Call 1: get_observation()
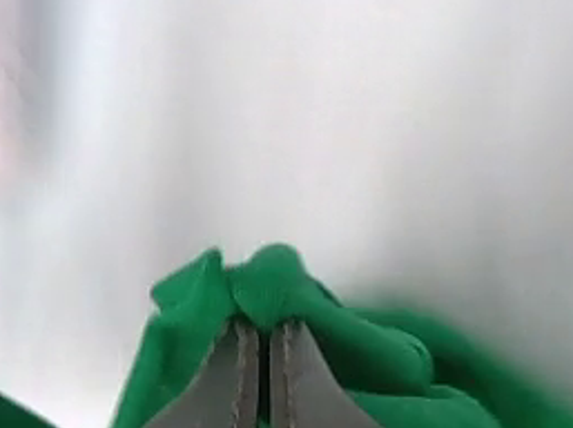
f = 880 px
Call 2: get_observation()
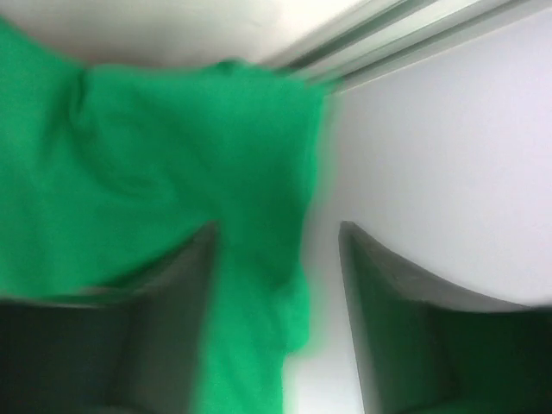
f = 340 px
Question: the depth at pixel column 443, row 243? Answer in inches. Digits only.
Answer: 6.6

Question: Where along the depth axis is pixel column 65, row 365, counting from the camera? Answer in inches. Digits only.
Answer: 1.8

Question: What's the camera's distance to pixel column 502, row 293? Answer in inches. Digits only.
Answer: 5.7

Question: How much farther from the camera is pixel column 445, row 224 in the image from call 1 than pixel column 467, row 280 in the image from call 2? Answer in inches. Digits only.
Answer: 10.7

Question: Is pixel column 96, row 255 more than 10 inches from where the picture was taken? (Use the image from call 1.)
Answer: yep

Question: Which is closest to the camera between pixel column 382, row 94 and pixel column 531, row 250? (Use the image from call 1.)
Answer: pixel column 531, row 250

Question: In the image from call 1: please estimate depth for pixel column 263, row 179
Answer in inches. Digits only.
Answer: 19.7

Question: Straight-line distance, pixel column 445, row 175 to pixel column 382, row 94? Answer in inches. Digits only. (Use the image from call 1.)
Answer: 2.4

